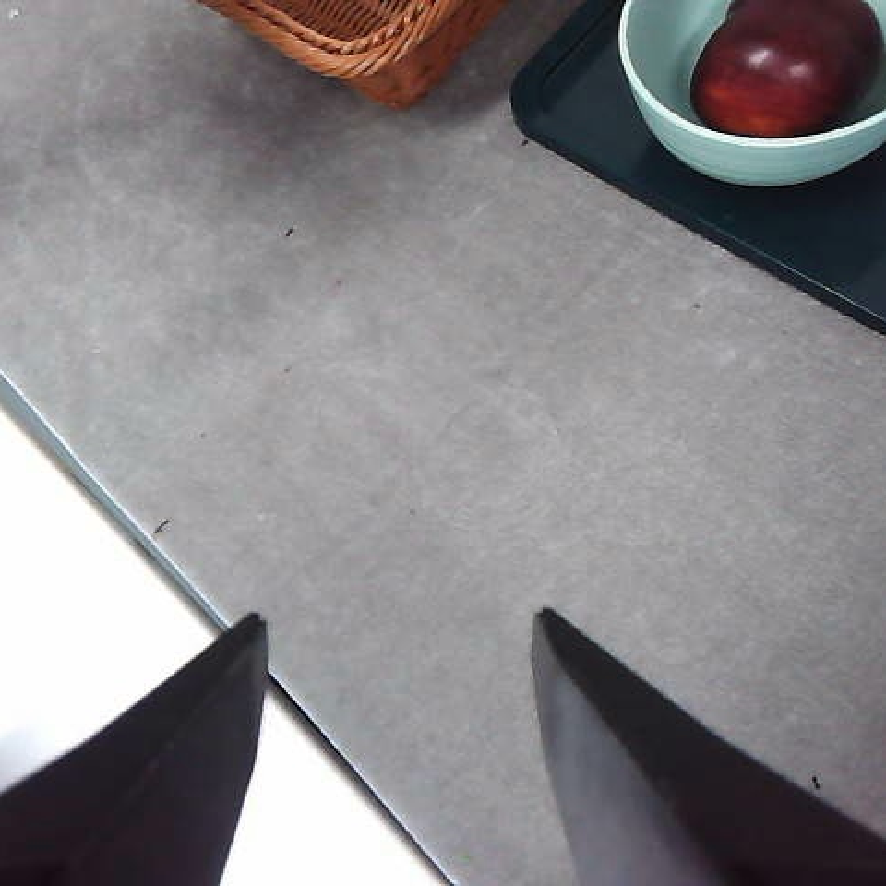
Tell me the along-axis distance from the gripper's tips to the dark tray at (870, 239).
approx. 230 mm
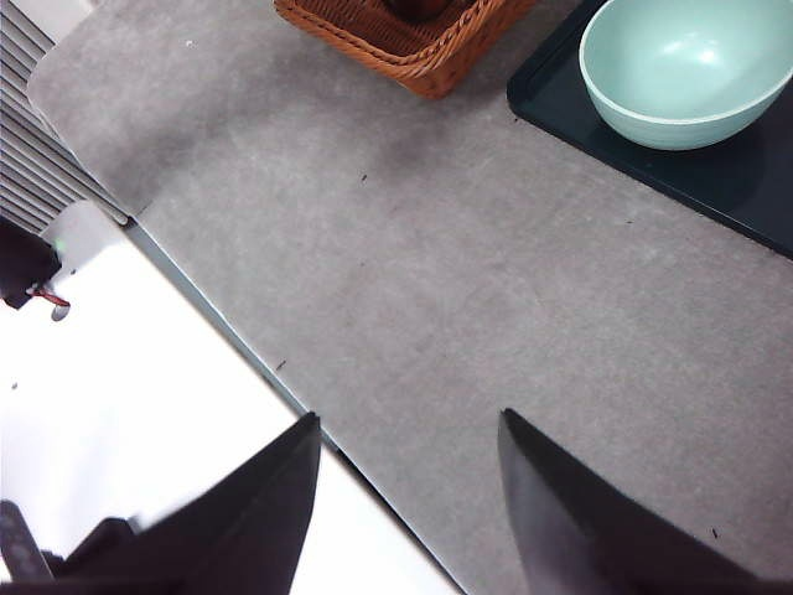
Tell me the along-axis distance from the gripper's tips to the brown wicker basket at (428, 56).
approx. 315 mm
